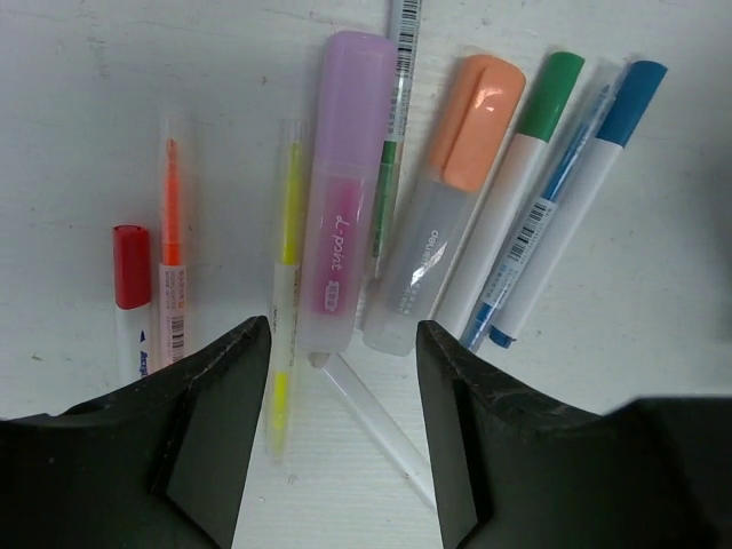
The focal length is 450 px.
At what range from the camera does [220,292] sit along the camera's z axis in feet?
0.604

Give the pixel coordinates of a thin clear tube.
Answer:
(376, 423)

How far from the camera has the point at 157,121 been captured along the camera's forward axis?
15.9cm

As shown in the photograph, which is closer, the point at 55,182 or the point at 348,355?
the point at 55,182

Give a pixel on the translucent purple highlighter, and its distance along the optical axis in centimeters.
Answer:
(340, 172), 15.8 centimeters

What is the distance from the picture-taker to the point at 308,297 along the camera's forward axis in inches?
7.05

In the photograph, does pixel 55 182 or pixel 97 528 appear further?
pixel 55 182

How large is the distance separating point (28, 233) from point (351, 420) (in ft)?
0.509

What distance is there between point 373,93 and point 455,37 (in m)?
0.040

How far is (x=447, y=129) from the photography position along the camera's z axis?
160 millimetres

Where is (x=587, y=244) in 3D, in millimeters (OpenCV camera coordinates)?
(100, -15, 195)

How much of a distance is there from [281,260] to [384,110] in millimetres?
69

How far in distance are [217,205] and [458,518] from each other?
134mm

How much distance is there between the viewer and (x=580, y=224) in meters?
0.191

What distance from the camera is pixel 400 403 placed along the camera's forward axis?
8.43 inches

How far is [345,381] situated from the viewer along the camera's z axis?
204mm

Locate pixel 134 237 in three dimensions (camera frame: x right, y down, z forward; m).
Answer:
(-0.083, -0.015, 0.166)

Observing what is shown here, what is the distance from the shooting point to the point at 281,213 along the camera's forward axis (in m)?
0.175

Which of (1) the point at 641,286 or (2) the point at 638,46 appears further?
(1) the point at 641,286
